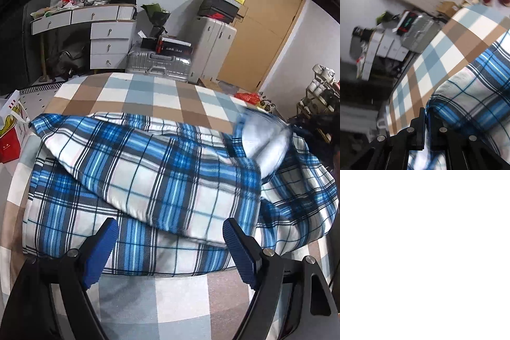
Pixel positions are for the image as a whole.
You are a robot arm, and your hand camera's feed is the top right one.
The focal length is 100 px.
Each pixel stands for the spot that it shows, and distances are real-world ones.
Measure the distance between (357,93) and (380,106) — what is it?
837mm

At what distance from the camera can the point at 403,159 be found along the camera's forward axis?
47 mm

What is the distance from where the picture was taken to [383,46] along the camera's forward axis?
1.129 metres

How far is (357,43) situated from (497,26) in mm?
1796

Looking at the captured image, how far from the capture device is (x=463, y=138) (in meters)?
0.066

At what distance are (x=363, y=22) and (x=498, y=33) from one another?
1713 mm

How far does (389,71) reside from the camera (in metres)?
1.570

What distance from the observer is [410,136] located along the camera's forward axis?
74mm

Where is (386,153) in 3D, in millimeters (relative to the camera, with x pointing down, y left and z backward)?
(52, 30, -55)

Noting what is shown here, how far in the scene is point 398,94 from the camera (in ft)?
1.362

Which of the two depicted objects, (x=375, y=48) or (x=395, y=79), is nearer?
(x=375, y=48)

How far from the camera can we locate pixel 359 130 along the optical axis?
2180 mm

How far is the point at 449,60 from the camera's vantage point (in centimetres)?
22.1

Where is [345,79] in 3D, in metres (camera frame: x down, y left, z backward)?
(-0.103, 1.437, -1.260)

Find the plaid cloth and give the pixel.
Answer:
[493,89]

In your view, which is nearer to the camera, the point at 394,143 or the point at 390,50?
the point at 394,143

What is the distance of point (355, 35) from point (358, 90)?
43.71 inches

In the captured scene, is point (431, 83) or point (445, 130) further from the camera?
point (431, 83)
